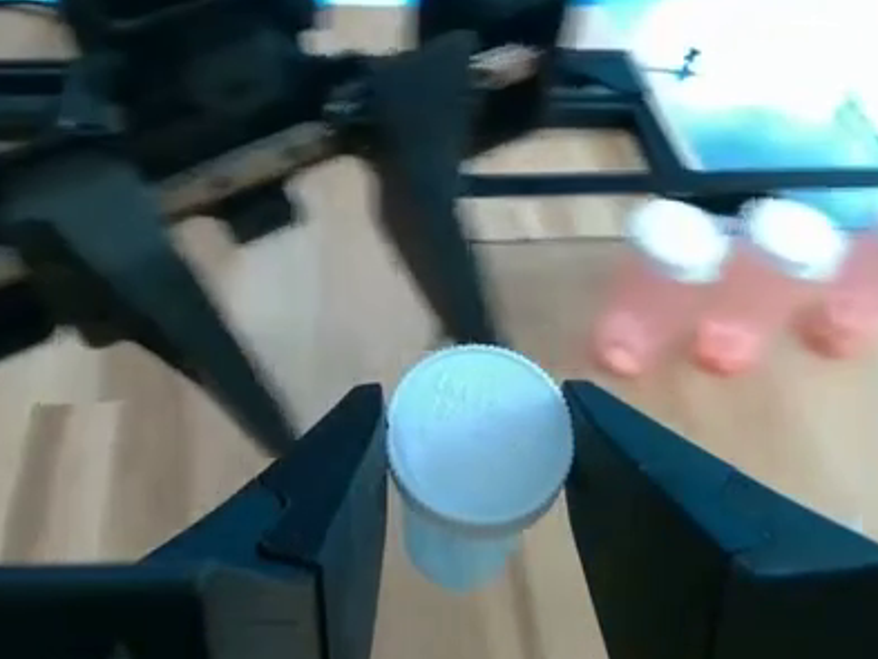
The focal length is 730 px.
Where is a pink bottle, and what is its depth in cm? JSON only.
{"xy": [678, 240], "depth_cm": 20.7}
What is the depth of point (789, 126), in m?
2.04
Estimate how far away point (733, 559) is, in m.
0.06
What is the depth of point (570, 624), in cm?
19.7
